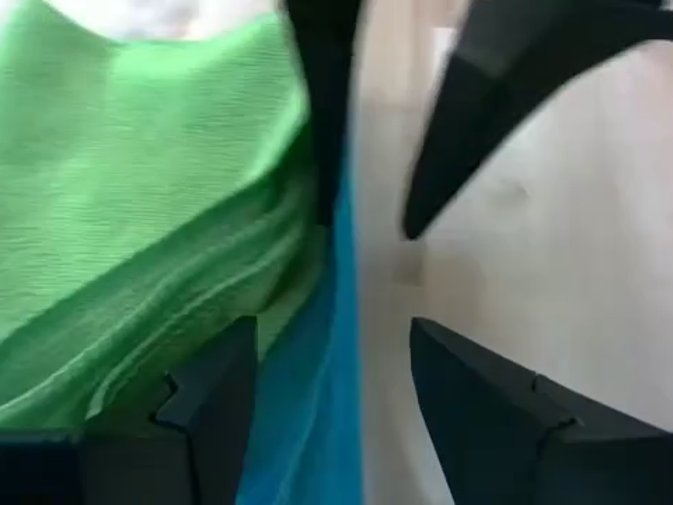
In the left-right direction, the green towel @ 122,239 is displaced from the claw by 6.7 centimeters to the left.
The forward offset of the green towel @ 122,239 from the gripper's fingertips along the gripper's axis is 4.8 centimeters.
